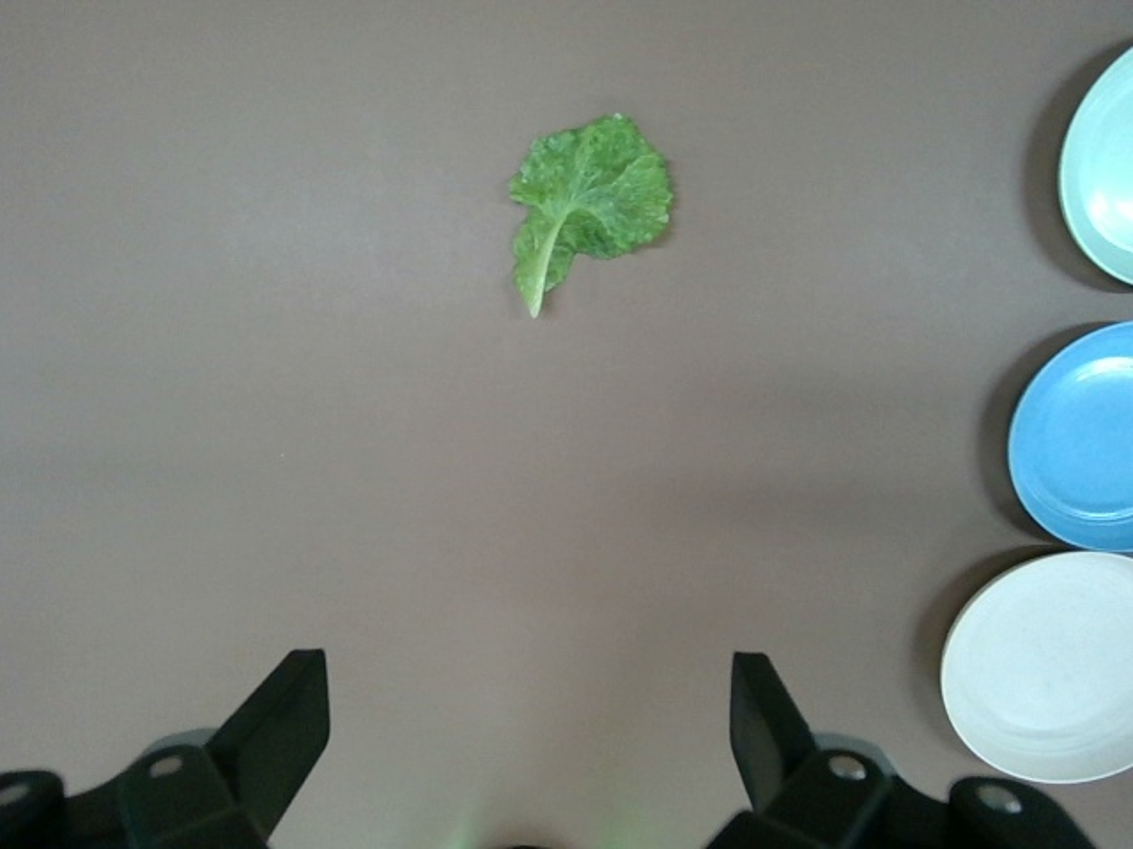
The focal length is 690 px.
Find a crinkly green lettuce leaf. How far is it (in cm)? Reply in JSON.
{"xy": [592, 181], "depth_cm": 55.7}
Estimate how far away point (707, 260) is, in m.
0.578
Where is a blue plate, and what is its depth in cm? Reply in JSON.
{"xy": [1071, 425], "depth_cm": 58.0}
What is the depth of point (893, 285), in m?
0.575
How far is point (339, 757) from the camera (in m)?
0.684
